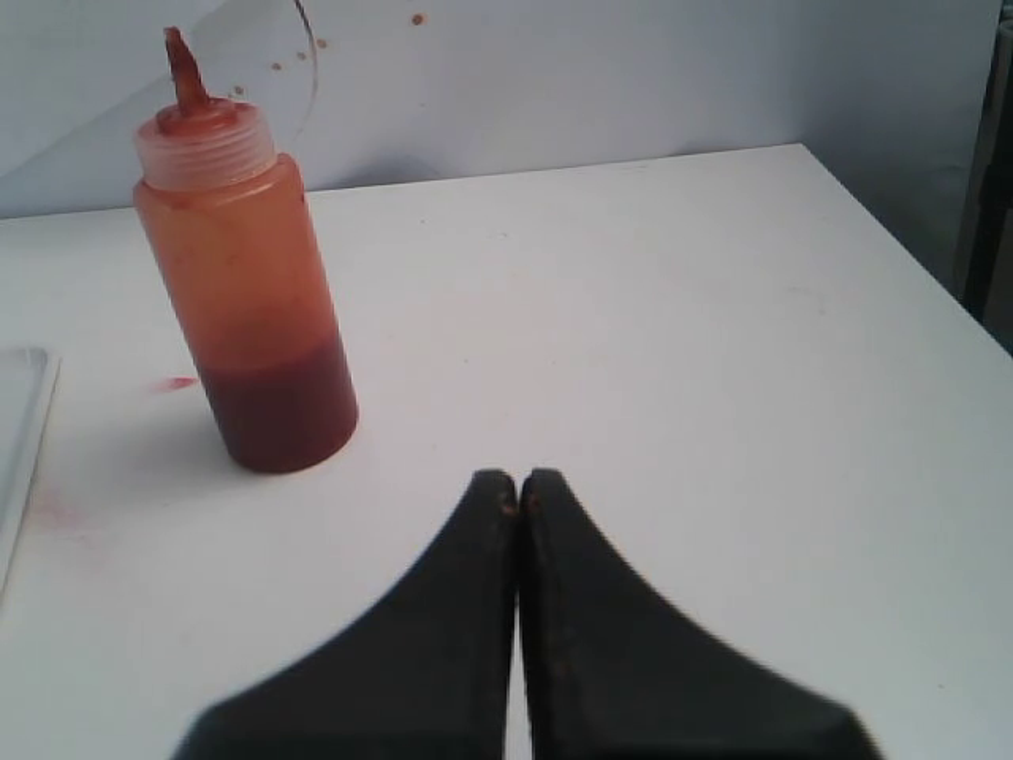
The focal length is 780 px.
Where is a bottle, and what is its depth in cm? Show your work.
Pixel: (219, 201)
Edges: (163, 275), (308, 221)
Size in the image = sqrt((308 - 163)^2 + (275 - 221)^2) = 155 px
Physical size ≈ 6.6 cm
Depth = focal length * physical size / size in the image = 780 * 6.6 / 155 = 33.2 cm
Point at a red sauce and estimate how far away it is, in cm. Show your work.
Pixel: (287, 415)
Edges: (218, 425), (354, 394)
Size in the image = sqrt((354 - 218)^2 + (425 - 394)^2) = 139 px
Physical size ≈ 6.8 cm
Depth = focal length * physical size / size in the image = 780 * 6.8 / 139 = 38.2 cm
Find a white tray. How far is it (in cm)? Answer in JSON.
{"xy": [29, 371], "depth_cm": 49.4}
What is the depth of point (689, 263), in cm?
54.4
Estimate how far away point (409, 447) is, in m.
0.407
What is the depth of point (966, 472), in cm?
36.0
